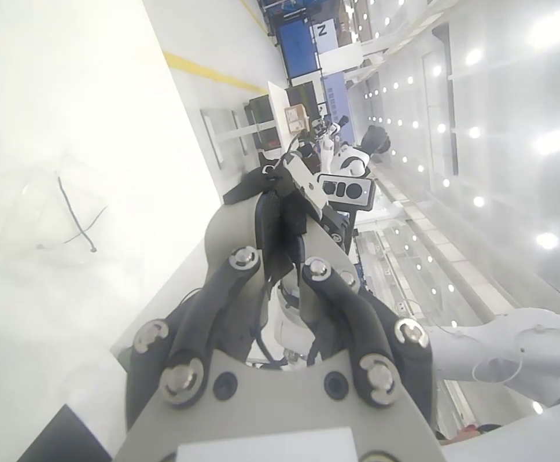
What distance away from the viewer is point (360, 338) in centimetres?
7.4

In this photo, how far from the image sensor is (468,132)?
15.149 feet

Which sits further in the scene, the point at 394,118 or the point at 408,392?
the point at 394,118

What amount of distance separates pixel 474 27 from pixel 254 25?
151.37 inches

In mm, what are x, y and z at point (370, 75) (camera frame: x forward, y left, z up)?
(5874, -2237, 3850)

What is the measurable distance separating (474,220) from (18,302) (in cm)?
618.3

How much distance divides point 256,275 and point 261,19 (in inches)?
228.17

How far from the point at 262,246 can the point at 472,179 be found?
6029mm

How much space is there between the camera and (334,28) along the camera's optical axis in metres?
5.204

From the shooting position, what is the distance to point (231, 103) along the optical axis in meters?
2.600

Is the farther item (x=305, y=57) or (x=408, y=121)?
(x=408, y=121)

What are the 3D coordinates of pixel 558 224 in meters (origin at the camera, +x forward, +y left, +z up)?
(3.506, -3.909, 0.108)

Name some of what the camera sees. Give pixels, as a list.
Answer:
- clear bag (55, 199)

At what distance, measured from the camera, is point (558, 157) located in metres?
3.307

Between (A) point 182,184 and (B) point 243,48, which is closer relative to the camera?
(A) point 182,184

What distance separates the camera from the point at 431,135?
5.629 m

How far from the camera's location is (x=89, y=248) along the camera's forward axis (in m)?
0.316

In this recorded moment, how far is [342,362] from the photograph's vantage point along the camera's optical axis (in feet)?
0.234
